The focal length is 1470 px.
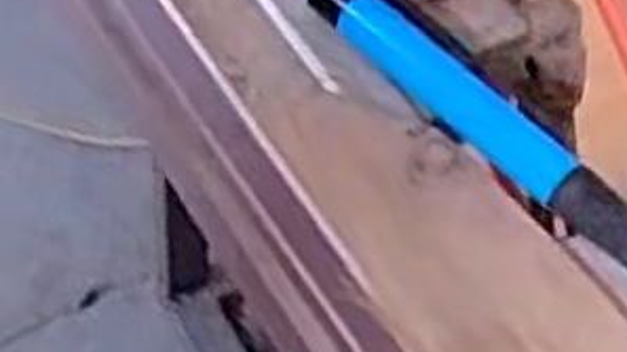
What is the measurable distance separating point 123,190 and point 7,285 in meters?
0.168

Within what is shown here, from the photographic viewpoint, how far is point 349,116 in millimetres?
320

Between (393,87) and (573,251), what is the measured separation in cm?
5.4

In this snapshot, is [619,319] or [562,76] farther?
[562,76]

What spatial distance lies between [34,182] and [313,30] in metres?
1.391

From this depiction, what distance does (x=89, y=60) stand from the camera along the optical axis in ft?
5.886

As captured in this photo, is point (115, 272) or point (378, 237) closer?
point (378, 237)

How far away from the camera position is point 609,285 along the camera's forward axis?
1.003 ft

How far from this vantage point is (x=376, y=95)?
0.327m

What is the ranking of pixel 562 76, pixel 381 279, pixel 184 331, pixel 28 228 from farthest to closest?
pixel 28 228
pixel 184 331
pixel 562 76
pixel 381 279

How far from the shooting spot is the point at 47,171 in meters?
1.695

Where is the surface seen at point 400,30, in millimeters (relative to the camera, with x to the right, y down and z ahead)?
(19, -32, 328)

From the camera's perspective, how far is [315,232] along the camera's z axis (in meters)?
0.324

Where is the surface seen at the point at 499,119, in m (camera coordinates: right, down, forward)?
(0.040, -0.012, 0.318)

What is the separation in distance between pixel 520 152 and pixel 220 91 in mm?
75

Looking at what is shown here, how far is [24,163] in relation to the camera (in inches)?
67.22

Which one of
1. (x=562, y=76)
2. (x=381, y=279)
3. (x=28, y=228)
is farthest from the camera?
(x=28, y=228)

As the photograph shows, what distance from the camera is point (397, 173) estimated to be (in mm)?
311

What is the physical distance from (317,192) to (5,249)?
1.401 meters

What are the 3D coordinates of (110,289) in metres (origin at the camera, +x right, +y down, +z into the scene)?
(-0.223, 0.125, 1.607)

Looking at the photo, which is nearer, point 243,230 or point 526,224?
point 526,224

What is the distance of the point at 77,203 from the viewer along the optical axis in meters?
1.671

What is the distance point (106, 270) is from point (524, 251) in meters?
1.350
